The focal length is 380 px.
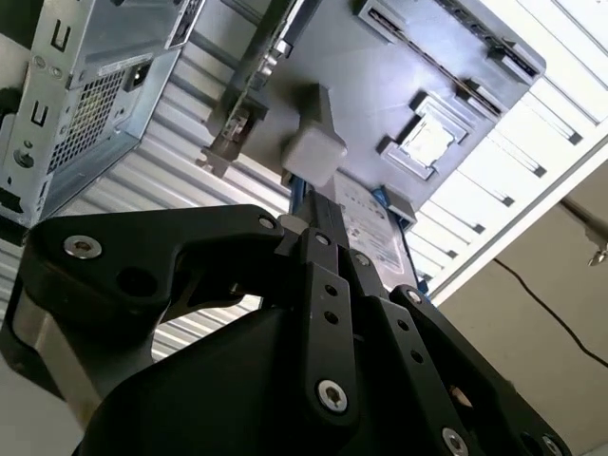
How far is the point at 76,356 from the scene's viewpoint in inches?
2.50

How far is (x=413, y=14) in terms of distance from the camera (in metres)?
0.285

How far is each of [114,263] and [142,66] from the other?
0.260 m

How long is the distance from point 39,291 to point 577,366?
7.325 feet

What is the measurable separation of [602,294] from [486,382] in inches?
67.94

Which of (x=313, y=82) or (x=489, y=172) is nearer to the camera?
(x=313, y=82)

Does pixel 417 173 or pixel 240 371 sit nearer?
pixel 240 371

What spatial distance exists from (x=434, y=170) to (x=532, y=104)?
9.9cm

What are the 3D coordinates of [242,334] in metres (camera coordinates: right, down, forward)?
(-0.012, 0.022, 0.076)

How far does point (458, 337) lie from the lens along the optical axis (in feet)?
0.349

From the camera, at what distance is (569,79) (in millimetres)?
316

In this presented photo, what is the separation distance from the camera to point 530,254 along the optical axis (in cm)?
131.8

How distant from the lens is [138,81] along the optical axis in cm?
28.8

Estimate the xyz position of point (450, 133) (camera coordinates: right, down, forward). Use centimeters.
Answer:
(12.8, -8.1, 32.4)

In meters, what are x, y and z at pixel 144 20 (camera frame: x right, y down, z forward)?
(-0.084, -0.110, 0.198)

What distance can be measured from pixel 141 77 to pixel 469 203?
1.056 ft

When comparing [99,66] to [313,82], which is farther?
[313,82]

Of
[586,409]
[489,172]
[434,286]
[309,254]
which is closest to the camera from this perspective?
[309,254]

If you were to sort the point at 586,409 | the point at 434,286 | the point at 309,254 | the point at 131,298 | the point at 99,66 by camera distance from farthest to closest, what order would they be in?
the point at 586,409
the point at 434,286
the point at 99,66
the point at 309,254
the point at 131,298

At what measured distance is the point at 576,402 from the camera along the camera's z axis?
1924 millimetres

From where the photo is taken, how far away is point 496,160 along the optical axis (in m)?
0.355

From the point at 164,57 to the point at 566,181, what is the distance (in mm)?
387

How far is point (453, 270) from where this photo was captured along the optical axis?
42.5cm
